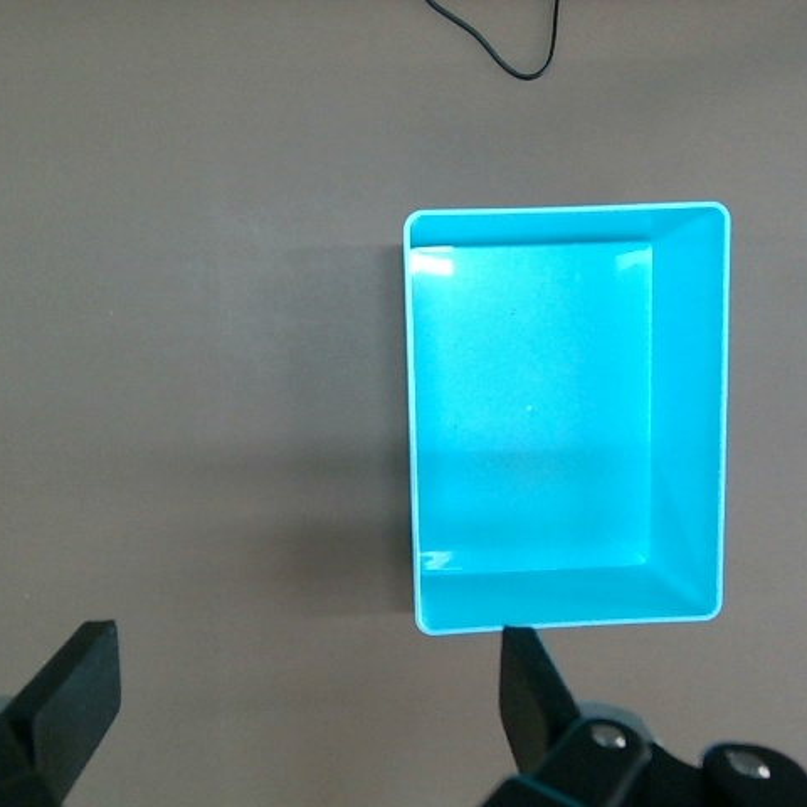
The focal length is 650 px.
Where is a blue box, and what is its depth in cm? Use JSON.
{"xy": [569, 327], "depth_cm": 58.0}
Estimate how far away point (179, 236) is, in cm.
56.7
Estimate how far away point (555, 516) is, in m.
0.59
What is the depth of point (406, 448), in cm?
58.5
